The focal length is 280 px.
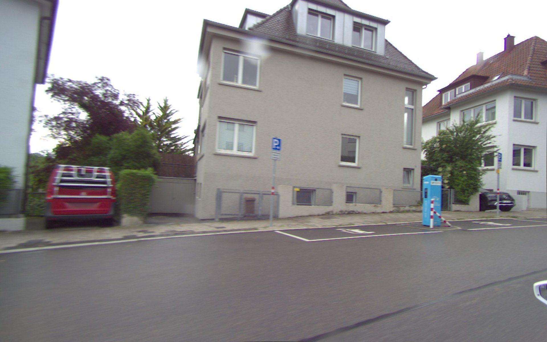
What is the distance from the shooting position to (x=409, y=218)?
38.3 feet

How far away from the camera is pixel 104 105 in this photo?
55.3ft

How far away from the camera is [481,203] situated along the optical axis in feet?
52.5

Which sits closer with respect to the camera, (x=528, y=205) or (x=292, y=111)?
(x=292, y=111)

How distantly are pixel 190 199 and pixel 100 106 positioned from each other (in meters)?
7.65

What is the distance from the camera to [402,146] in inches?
621

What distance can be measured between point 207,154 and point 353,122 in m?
7.66

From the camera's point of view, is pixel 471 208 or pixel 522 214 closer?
pixel 522 214

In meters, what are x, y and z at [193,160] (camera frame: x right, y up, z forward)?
(-5.82, 0.89, 19.76)

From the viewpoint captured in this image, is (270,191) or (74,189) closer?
(74,189)

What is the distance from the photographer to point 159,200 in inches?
744

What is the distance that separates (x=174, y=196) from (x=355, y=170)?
1213cm

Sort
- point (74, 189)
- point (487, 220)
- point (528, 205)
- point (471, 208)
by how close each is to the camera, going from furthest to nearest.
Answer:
point (528, 205) → point (471, 208) → point (487, 220) → point (74, 189)

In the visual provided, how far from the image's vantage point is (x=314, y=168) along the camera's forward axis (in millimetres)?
13906

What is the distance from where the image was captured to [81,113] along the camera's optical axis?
61.3ft

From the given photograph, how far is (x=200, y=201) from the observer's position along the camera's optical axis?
12028 millimetres

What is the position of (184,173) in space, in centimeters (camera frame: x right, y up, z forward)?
(-637, -5, 1964)

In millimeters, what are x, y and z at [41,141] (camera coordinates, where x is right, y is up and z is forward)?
(-15086, 1971, 18066)

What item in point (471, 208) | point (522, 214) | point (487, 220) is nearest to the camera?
point (487, 220)

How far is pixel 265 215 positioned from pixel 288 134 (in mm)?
4047

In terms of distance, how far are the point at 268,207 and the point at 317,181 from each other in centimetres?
286

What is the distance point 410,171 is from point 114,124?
18.5m

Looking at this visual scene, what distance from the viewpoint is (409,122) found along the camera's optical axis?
16511mm
